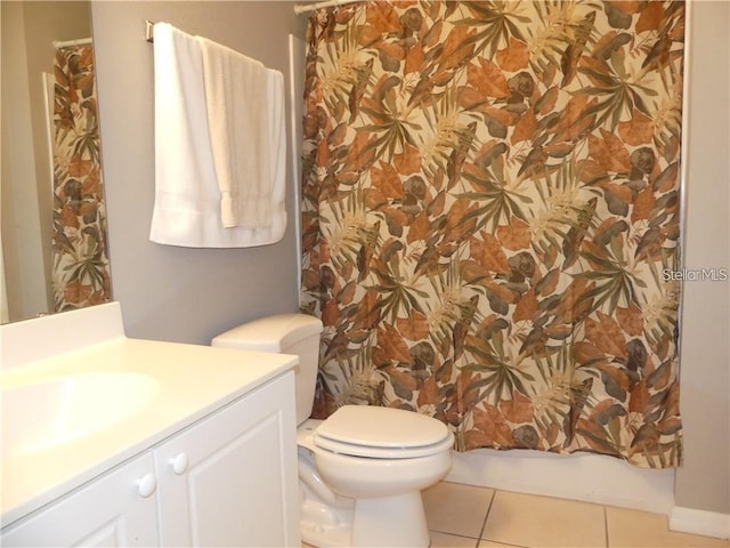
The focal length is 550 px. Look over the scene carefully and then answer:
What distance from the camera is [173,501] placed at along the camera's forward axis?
2.93 feet

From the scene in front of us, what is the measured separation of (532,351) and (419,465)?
2.25 ft

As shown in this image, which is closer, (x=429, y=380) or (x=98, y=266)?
(x=98, y=266)

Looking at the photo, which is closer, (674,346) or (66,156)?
(66,156)

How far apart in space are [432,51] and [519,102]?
39 cm

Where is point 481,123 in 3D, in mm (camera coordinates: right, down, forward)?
(436, -559, 2035)

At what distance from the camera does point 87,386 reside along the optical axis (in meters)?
1.11

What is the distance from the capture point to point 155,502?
856 mm

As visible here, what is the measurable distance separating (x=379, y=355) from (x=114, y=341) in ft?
3.68

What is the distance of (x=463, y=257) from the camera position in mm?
2105

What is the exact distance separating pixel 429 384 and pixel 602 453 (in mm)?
694

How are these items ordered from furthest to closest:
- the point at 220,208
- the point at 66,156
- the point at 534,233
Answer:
the point at 534,233 → the point at 220,208 → the point at 66,156

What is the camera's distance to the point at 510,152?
2.02 m

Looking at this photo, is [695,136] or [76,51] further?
[695,136]

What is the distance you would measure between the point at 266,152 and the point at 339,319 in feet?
2.51

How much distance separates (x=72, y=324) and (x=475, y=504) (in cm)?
163

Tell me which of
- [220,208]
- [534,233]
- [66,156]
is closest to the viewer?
[66,156]

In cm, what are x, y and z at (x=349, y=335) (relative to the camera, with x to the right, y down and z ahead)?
(-6, 26, 229)

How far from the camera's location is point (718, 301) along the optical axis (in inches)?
71.4

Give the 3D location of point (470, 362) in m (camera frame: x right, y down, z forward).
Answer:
(0.42, 0.35, 2.15)

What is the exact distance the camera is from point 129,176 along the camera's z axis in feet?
4.87

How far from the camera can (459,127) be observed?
2066mm

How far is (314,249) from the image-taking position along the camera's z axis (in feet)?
7.63
